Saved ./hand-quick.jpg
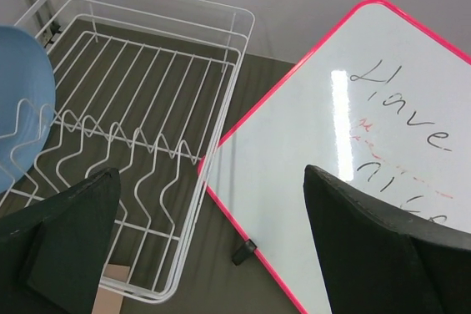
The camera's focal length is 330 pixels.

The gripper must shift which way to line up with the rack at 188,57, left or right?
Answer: Easy: left.
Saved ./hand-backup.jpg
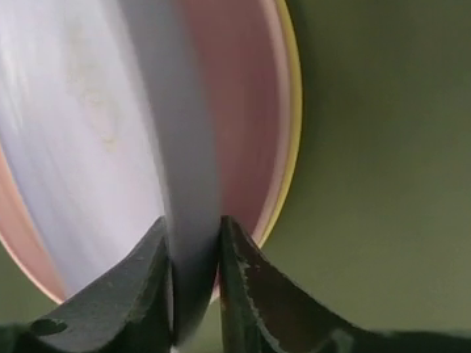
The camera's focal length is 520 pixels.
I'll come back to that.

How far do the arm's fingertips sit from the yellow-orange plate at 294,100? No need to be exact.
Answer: 2 inches, roughly.
